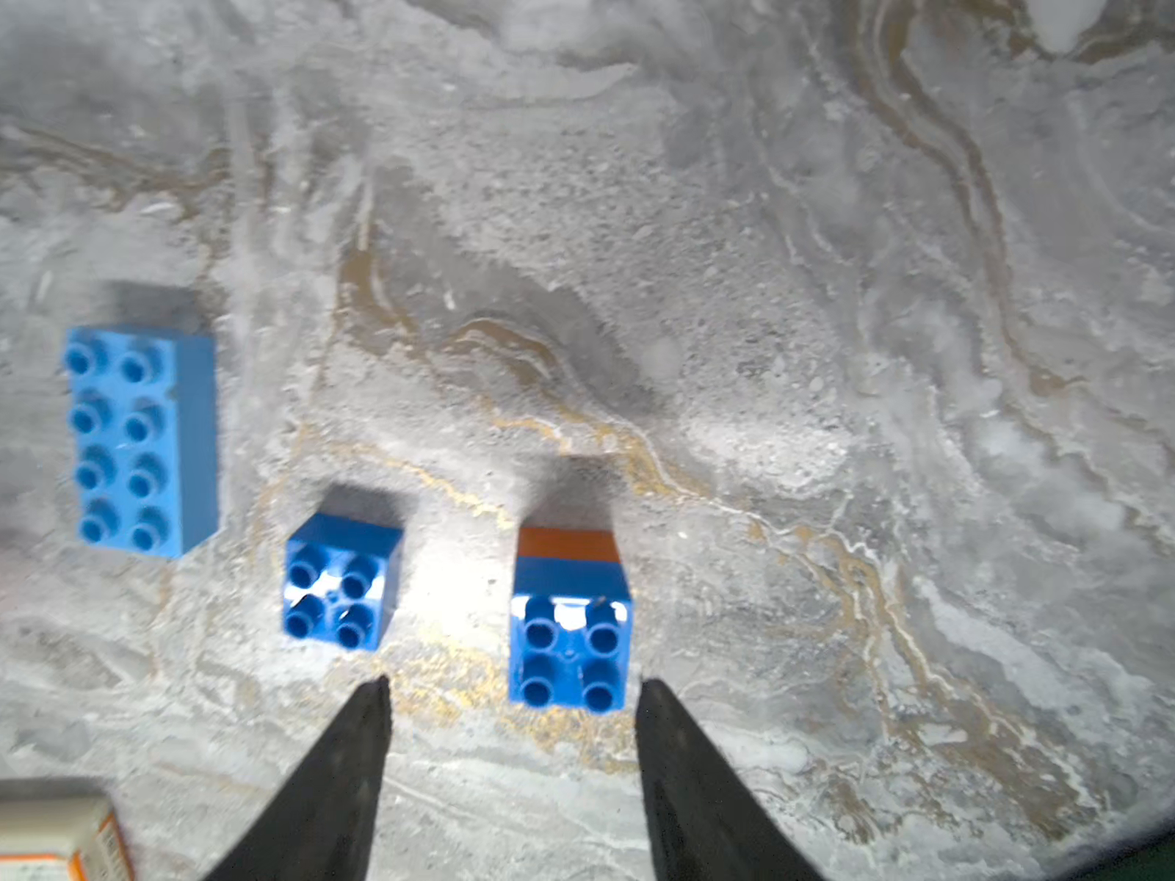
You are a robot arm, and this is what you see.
How much is the width of the small blue brick at (341, 584) (mm)? Digits only. 31
real length of the long blue brick at (139, 443) (mm)? Digits only. 64
I'd like to know the width of the blue toy block. Report lengths in mm. Digits only. 31
